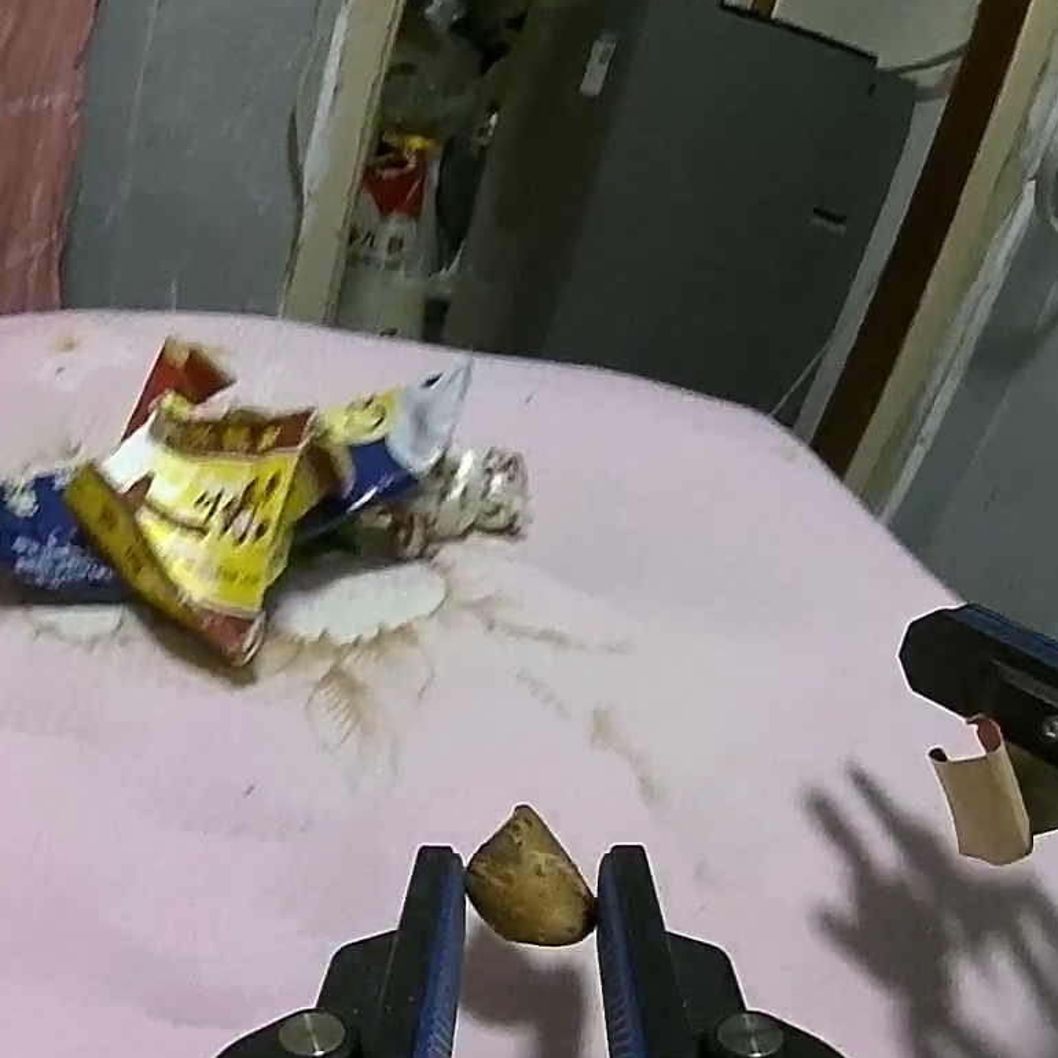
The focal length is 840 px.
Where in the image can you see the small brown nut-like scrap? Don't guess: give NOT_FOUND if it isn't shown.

(x=532, y=895)

